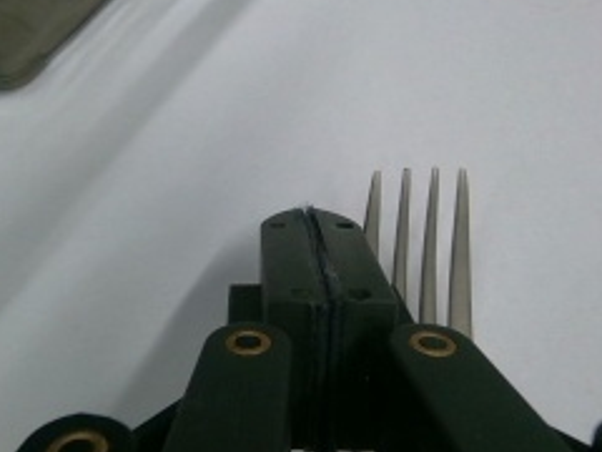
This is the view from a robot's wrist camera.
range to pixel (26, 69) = 13 centimeters
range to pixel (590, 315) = 12 centimeters
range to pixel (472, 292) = 12 centimeters
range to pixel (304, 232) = 10 centimeters
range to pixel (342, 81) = 14 centimeters
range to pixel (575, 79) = 15 centimeters
